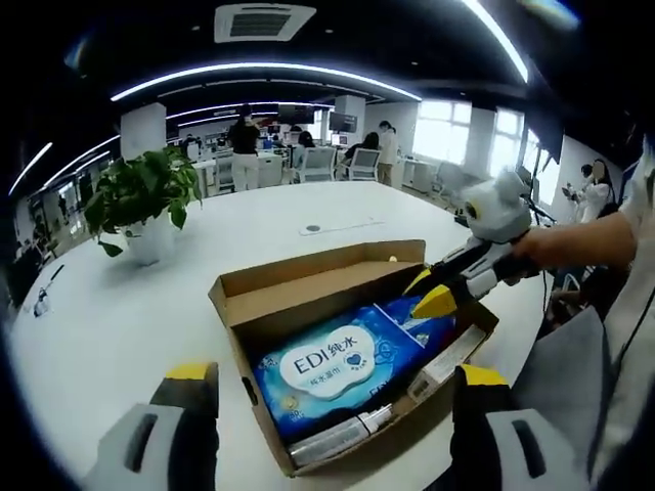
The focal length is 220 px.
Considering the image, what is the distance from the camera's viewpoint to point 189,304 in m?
0.32

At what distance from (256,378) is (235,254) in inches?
13.61

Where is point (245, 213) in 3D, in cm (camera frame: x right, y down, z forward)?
(-32.7, -19.0, 69.9)

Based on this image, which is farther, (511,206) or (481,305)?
(481,305)

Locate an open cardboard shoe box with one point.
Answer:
(307, 281)

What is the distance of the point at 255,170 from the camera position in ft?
8.18

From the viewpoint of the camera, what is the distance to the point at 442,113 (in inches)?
145.20

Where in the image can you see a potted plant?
(143,199)

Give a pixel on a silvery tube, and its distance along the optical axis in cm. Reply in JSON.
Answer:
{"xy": [333, 440], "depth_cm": 15.6}

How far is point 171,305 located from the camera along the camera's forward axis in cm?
31.3

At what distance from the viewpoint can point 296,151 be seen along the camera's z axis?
2.58m

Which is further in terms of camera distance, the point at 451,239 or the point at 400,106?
the point at 400,106

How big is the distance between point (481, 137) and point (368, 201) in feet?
14.59

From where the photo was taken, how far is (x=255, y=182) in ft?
8.45

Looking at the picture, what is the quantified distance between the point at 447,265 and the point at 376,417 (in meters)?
0.19

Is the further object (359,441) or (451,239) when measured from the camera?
(451,239)

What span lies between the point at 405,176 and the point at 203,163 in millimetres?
4141

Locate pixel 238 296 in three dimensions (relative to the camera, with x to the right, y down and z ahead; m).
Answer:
(-0.159, 0.047, 0.321)

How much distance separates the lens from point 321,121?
16.913ft

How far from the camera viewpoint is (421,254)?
0.33 metres
